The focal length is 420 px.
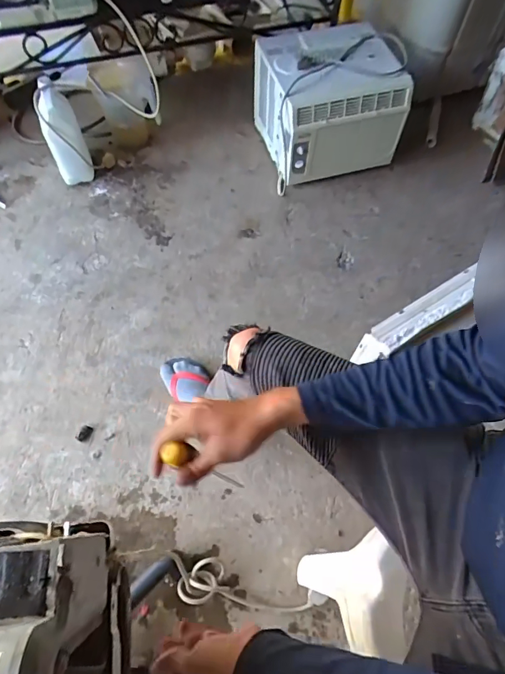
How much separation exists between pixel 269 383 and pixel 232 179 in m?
1.09

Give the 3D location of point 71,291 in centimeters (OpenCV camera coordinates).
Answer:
(-54.5, -13.8, 126.5)

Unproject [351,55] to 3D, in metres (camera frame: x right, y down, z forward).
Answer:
(0.302, -0.858, 1.285)

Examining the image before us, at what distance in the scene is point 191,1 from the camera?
4.231 ft

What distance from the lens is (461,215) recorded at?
4.773 ft

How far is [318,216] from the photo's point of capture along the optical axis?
138.8cm

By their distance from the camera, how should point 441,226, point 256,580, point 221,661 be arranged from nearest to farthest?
1. point 221,661
2. point 256,580
3. point 441,226

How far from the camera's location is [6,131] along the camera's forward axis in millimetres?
1545

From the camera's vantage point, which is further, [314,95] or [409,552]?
[314,95]

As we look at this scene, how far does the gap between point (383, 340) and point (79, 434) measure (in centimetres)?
78.3

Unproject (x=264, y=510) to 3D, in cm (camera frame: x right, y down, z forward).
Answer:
(3.0, 41.6, 101.0)

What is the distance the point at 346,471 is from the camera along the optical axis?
1.848 feet

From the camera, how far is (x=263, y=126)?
1467 mm

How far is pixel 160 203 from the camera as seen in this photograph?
1435mm

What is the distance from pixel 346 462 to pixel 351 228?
973mm

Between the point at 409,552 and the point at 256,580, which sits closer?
the point at 409,552

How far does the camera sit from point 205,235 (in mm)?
1342

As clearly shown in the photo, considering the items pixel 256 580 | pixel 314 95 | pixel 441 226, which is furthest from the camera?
pixel 441 226

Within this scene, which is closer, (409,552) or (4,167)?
(409,552)

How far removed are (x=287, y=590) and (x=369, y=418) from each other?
659 millimetres

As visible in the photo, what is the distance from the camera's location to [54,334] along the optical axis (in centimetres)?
118.6

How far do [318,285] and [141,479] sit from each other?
738 mm

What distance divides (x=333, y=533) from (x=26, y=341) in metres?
0.96
